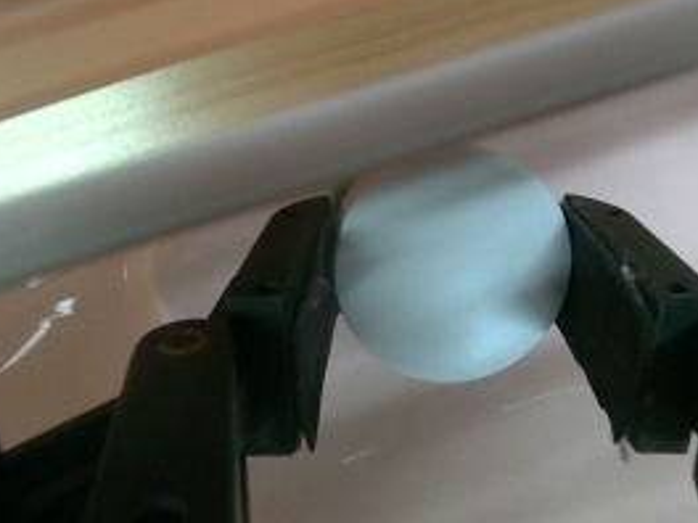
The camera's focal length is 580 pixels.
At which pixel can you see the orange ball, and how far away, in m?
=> I can't find the orange ball in this picture.
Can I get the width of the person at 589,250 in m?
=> I can't find the person in this picture.
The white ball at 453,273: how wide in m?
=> About 0.038m, judging by the image.
